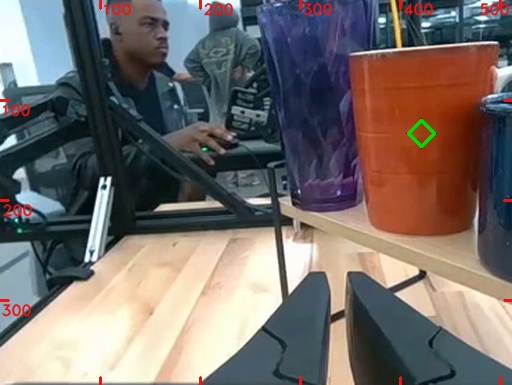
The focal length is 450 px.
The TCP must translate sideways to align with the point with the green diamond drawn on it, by 6.0 cm to the right.
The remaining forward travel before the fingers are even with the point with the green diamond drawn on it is 17.5 cm.
